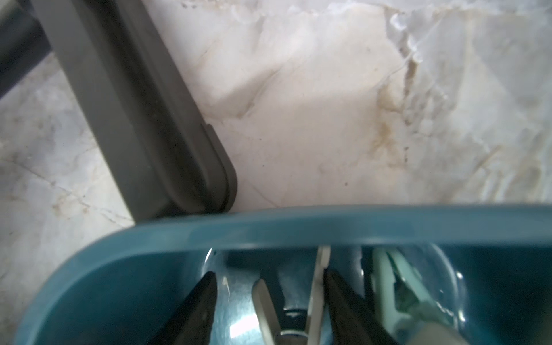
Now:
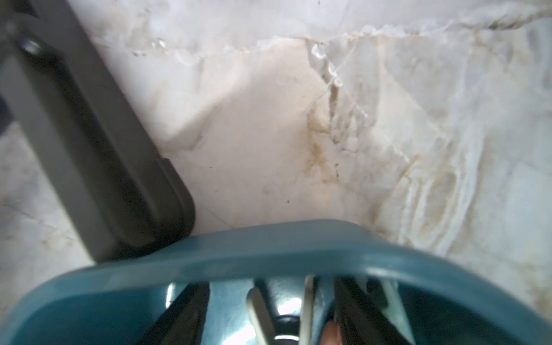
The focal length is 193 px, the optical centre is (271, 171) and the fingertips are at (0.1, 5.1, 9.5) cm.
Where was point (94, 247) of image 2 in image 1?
[139, 207]
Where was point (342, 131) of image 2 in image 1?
[417, 112]
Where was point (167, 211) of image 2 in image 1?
[215, 180]
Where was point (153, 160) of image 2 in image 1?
[199, 124]
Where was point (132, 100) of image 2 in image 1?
[176, 56]
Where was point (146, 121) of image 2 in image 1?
[190, 81]
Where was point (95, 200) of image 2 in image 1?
[146, 152]
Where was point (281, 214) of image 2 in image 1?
[337, 197]
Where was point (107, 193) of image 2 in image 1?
[158, 148]
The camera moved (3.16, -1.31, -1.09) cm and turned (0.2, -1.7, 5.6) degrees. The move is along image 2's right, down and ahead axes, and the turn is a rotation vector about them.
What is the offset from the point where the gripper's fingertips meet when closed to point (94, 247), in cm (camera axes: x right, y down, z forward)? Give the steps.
Same point in image 1: (139, 207)
Lens distortion: small
Without the rotation = (139, 207) rotated by (-0.2, 1.7, -5.6) degrees = (151, 219)
Disparity in x = 151 − 94 = 57 px
Pixels from centre = 151 − 271 = -120 px
Depth = (focal length × move right − pixels from centre × move ahead) ÷ disparity = (193 × 3.16 − (-120) × (-1.09)) ÷ 57 = (609.88 − 130.8) ÷ 57 = 479.08 ÷ 57 = 8.4 cm
Right of the camera ≈ -7.7 cm
Down from the camera ≈ 3.1 cm
Offset = (right, down, depth) − fingertips = (-7.7, 3.1, 8.4) − (0.1, 5.1, 9.5) = (-7.8, -2.0, -1.1) cm
If I closed now, would that point be between the fingertips? no
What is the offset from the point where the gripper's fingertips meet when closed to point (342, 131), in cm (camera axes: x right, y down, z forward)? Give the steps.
Same point in image 1: (417, 112)
Lens distortion: small
Without the rotation = (417, 112) rotated by (-0.2, 1.7, -5.6) degrees = (419, 97)
Disparity in x = 419 − 342 = 77 px
Pixels from centre = 419 − 271 = 148 px
Depth = (focal length × move right − pixels from centre × move ahead) ÷ disparity = (193 × 3.16 − 148 × (-1.09)) ÷ 77 = (609.88 − (-161.32)) ÷ 77 = 771.2 ÷ 77 = 10.0 cm
Right of the camera ≈ 3.7 cm
Down from the camera ≈ -1.9 cm
Offset = (right, down, depth) − fingertips = (3.7, -1.9, 10.0) − (0.1, 5.1, 9.5) = (3.6, -7.0, 0.5) cm
If I closed now, would that point be between the fingertips? no
